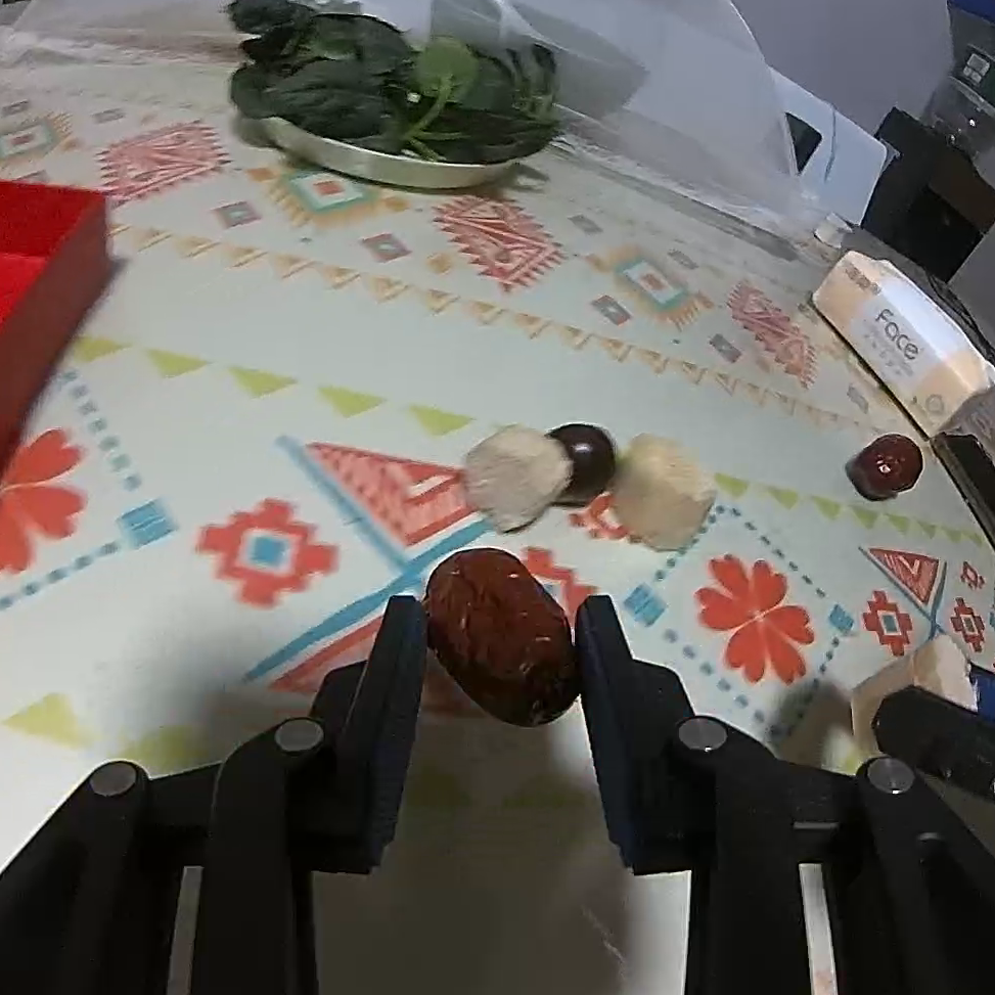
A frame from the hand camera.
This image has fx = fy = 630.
- If a radar at the camera scanned the scene, which of the dark round fruit @ (591, 449) or the rough dark red fruit @ (500, 634) would give the shorter echo delay?
- the rough dark red fruit
- Pulled directly away from the camera, would the dark round fruit @ (591, 449) lead the way ahead of the rough dark red fruit @ (500, 634)?
- yes
